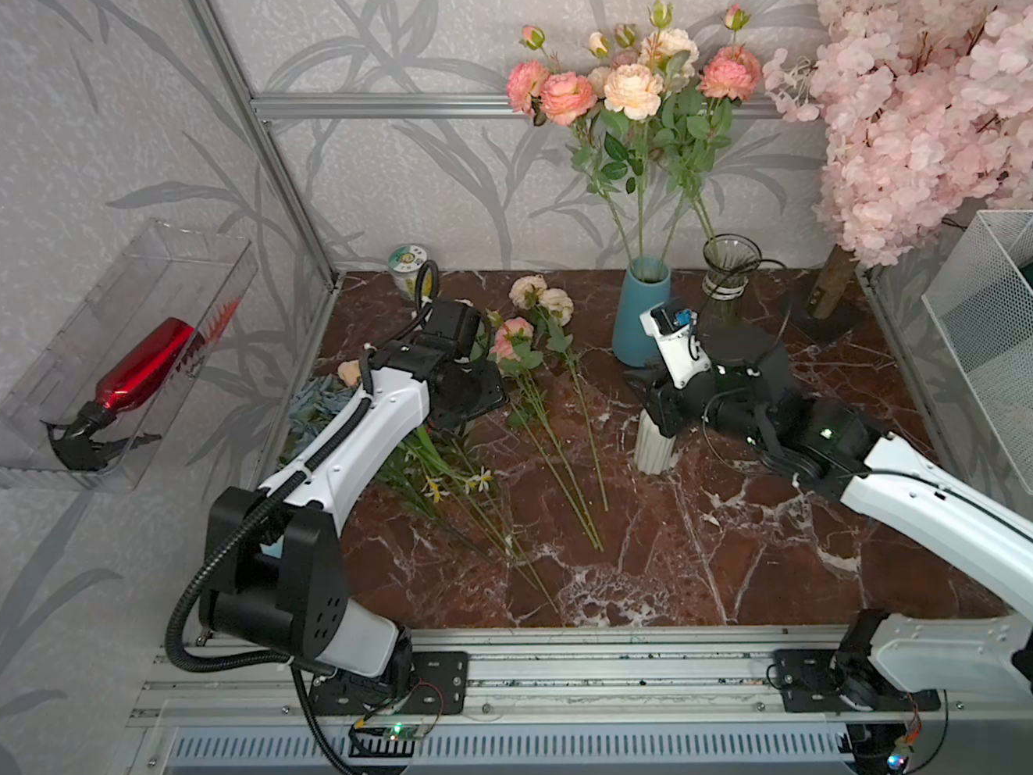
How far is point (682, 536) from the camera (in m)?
0.877
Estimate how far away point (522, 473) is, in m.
0.944
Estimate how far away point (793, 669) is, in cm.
75.8
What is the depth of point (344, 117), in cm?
99.3
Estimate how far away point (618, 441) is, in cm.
98.1
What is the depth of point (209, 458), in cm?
89.3
